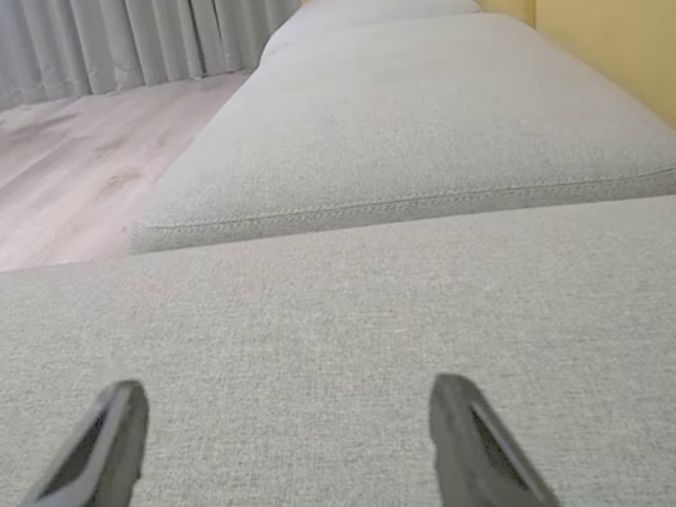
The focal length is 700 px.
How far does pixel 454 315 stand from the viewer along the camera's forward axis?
32.8 centimetres

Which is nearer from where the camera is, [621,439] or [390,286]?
[621,439]

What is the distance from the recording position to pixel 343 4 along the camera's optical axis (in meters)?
2.249

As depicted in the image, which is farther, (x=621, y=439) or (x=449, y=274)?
(x=449, y=274)

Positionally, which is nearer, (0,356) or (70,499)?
(70,499)

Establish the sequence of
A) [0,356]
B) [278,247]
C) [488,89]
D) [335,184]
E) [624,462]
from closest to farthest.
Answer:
[624,462] → [0,356] → [278,247] → [335,184] → [488,89]

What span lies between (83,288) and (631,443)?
0.322 meters

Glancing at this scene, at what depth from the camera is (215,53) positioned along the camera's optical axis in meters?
3.711

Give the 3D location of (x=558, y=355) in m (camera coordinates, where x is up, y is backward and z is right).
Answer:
(-0.042, -0.291, 0.089)

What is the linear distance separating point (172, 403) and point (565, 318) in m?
0.175

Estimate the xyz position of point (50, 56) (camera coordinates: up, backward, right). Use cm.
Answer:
(103.5, -372.6, -151.6)

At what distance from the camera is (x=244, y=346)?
1.058ft

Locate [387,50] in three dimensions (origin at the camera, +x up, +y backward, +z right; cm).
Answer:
(31.5, -116.0, 7.5)

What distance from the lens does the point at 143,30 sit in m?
3.671

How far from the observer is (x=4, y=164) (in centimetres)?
256.2

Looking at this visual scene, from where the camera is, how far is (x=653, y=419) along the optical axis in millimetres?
249

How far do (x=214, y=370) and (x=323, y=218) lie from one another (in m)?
0.354

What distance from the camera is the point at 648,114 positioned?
29.40 inches

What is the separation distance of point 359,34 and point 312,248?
101.7cm

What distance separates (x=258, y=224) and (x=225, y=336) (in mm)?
328

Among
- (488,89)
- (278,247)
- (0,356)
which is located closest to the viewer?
(0,356)

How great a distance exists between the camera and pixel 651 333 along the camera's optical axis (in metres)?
0.299

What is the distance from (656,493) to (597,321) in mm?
104
